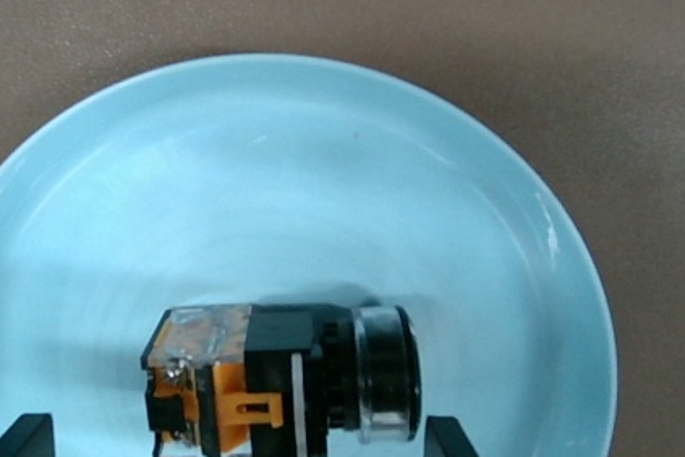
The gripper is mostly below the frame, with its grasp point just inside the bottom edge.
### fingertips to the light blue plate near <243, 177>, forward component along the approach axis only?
1 cm

